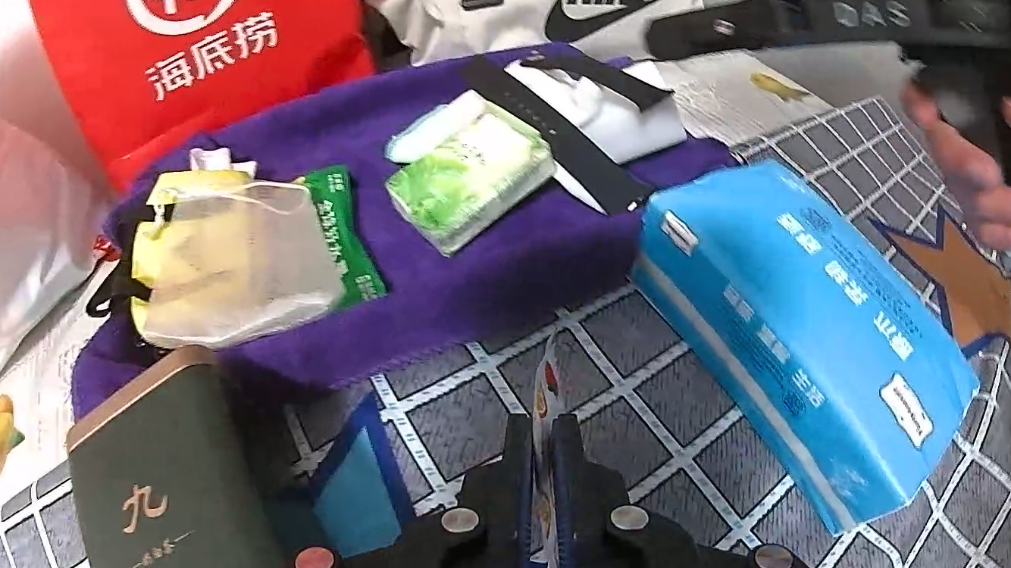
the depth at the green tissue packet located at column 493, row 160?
217 millimeters
